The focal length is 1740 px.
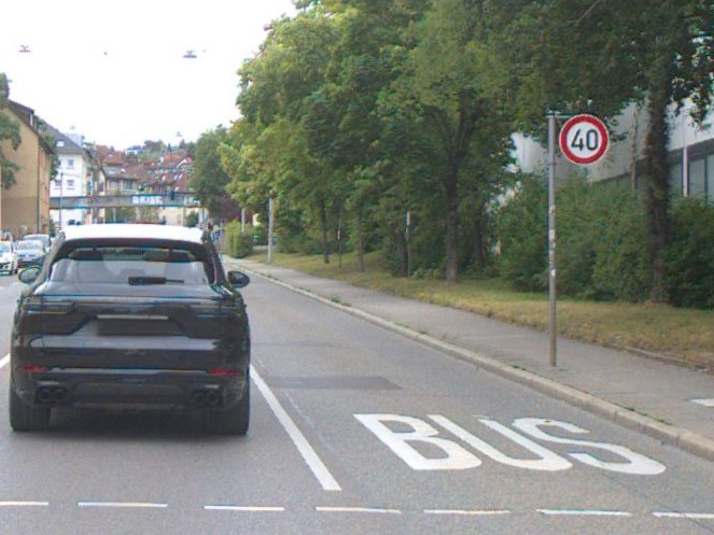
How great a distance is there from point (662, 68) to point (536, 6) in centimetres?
250

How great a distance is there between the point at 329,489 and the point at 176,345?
2.34m

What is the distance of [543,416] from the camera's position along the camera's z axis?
17.1m

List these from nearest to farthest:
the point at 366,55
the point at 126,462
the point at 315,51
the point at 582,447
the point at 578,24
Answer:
the point at 126,462
the point at 582,447
the point at 578,24
the point at 366,55
the point at 315,51

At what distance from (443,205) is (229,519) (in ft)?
122

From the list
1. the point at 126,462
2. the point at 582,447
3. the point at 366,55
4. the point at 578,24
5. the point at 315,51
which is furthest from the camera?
the point at 315,51

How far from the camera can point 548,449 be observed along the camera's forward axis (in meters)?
14.1

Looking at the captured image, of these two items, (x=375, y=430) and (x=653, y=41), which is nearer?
(x=375, y=430)

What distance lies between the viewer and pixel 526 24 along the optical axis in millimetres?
25003

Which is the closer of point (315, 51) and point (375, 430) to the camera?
point (375, 430)

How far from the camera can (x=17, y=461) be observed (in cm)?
1241

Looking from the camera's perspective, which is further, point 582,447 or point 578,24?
point 578,24

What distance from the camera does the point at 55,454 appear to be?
1277cm

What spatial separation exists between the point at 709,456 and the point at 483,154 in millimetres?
40454

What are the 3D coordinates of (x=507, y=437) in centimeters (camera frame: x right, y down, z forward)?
(127, 137, 1488)

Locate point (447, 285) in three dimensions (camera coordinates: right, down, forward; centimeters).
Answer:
(235, 46, 4596)

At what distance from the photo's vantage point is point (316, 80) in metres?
56.3

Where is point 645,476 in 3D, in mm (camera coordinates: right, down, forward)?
(2060, 1427, 12725)

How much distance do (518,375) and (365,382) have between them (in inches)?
84.0

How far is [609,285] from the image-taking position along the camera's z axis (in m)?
34.4

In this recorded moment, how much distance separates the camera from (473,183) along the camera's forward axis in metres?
50.7

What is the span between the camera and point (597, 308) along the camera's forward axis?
105ft

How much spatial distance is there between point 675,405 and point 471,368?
646 cm
